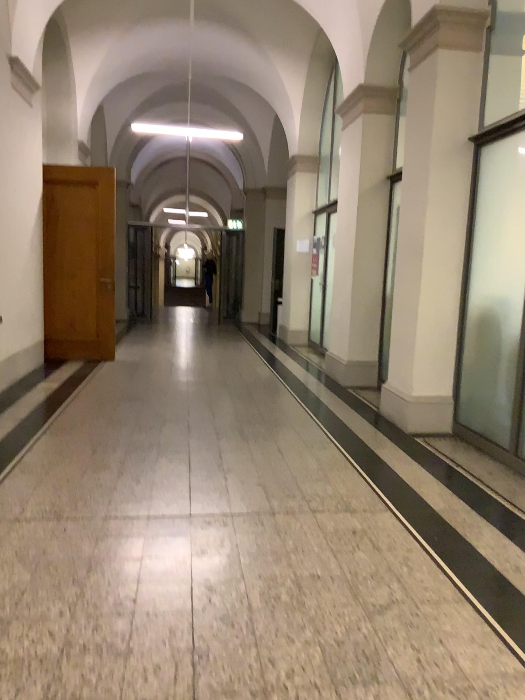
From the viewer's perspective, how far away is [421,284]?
443 centimetres

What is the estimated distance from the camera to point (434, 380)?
176 inches

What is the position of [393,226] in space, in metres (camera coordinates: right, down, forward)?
(1.10, -0.96, 4.83)

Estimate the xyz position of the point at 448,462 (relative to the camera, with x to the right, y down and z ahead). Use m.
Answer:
(1.20, 0.77, 3.72)

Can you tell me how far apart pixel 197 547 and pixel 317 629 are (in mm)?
699

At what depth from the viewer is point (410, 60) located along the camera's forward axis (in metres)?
4.53

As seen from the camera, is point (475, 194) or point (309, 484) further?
point (475, 194)

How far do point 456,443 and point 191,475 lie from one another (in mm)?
1967

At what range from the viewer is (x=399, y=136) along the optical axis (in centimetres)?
468

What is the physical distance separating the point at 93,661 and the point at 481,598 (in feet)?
4.52

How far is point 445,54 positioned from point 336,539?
3.49 meters

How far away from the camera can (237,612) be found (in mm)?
1995

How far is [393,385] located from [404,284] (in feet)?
2.71

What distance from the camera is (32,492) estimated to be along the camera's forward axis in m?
2.96

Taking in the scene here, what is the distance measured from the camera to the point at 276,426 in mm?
4371

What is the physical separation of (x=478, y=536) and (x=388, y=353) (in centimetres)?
239

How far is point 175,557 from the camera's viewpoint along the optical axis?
7.69ft

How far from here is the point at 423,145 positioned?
4.37 m

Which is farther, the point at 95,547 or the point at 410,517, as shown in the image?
the point at 410,517

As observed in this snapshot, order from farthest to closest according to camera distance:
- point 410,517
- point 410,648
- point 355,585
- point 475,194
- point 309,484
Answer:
point 475,194 → point 309,484 → point 410,517 → point 355,585 → point 410,648

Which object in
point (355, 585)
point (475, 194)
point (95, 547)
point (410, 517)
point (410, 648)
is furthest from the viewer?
point (475, 194)

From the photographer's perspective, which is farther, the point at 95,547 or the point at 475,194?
the point at 475,194

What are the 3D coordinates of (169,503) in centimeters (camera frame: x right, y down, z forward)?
(-46, 80, 288)
